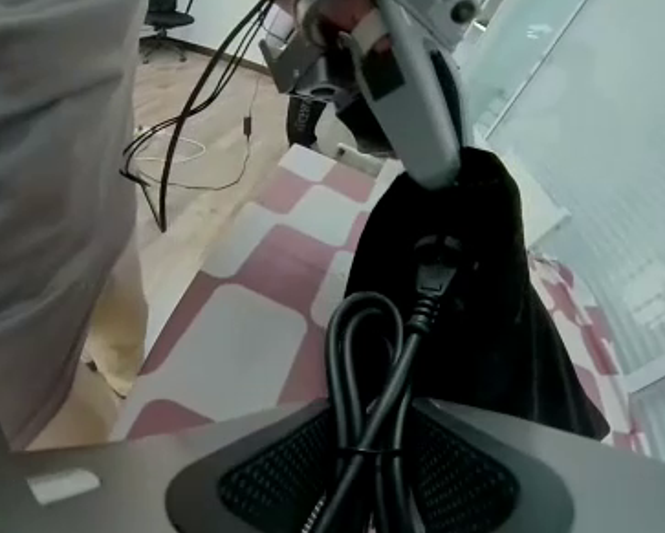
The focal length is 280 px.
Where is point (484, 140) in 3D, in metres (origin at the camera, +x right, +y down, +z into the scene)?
(0.618, -0.532, 0.978)

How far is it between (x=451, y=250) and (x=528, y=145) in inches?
36.40

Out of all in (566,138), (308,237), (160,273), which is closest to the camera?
(308,237)

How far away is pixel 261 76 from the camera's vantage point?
2487 mm

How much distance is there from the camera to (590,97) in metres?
0.496

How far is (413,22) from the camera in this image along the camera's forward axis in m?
0.115

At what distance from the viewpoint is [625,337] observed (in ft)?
1.043

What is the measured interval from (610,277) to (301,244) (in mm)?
581

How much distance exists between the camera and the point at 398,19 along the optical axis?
10.5 centimetres

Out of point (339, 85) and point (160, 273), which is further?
point (160, 273)

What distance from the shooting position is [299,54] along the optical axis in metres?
0.157

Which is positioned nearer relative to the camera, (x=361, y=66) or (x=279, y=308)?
(x=361, y=66)

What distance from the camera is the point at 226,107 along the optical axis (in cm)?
184.8

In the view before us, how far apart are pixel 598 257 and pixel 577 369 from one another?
305 millimetres

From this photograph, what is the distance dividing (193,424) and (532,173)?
95.4cm

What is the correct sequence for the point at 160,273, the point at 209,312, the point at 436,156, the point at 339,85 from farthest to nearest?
the point at 160,273, the point at 209,312, the point at 339,85, the point at 436,156

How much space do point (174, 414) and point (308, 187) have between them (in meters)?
0.255

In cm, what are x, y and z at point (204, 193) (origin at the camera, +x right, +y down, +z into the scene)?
(-60.8, -33.9, 125.1)

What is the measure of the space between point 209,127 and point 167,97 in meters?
0.499

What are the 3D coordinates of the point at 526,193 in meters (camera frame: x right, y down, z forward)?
(0.448, -0.174, 0.537)

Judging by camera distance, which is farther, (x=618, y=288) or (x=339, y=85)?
(x=618, y=288)

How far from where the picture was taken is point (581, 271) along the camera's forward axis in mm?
453

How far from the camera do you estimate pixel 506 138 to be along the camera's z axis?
2.855 feet
